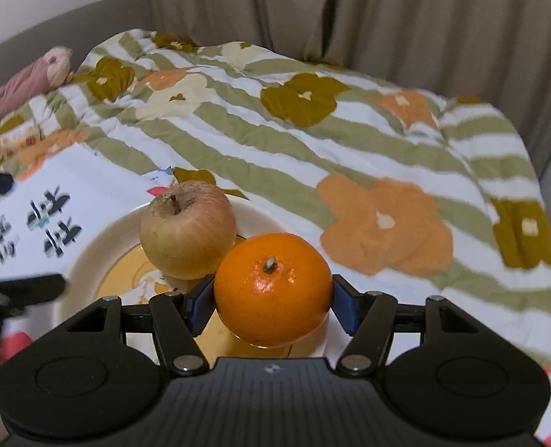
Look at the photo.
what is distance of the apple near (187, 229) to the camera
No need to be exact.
About 18 cm.
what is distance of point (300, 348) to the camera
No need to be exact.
About 17 cm.
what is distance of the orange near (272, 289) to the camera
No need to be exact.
About 11 cm.
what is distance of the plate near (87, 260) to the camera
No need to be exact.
About 20 cm.
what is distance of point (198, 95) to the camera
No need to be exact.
About 80 cm.
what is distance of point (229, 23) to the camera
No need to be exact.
About 110 cm.
